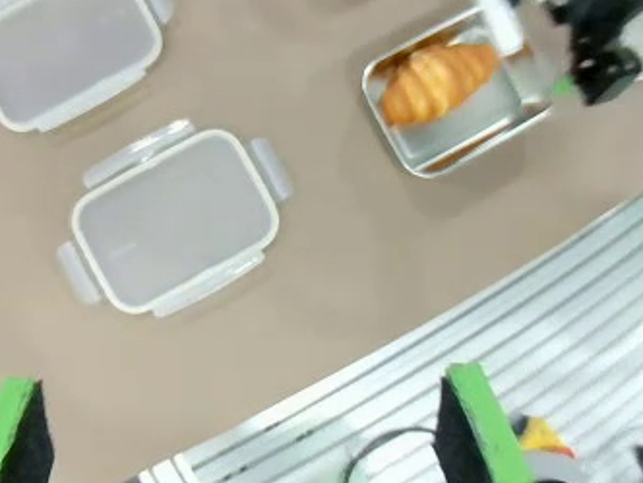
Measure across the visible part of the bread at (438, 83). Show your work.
Actual span ≈ 6.8 cm
Endpoints: (417, 50), (454, 107)
Apparent span = √((454 - 417)² + (107 - 50)²) = 68 px
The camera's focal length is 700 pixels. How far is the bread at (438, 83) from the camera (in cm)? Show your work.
Depth = focal length × actual span / apparent span = 700 × 6.8 / 68 = 70.0 cm
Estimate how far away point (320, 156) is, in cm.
70.1
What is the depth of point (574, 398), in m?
0.831
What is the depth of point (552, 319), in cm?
83.7
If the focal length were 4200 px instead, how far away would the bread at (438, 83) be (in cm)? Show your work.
Depth = focal length × actual span / apparent span = 4200 × 6.8 / 68 = 420.0 cm
